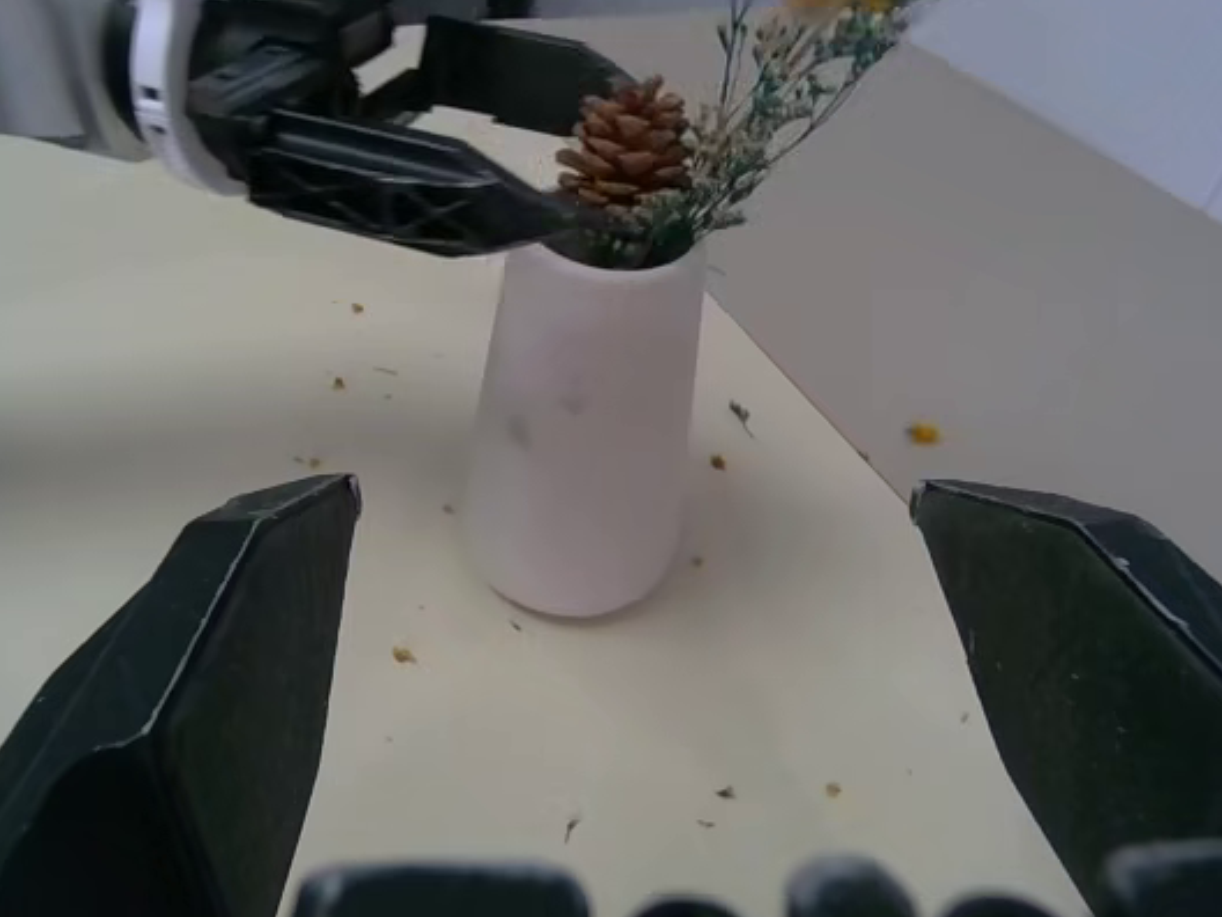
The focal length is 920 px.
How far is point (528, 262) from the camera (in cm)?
24.8
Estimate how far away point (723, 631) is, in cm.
33.2
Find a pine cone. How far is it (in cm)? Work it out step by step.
Position in the image: (628, 153)
Edge pixels: (568, 166), (685, 129)
Span in the image = √((685 − 568)² + (166 − 129)²) = 123 px
Real span ≈ 3.3 cm
Depth = focal length × real span / span in the image = 920 × 3.3 / 123 = 24.7 cm
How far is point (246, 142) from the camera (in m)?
0.211
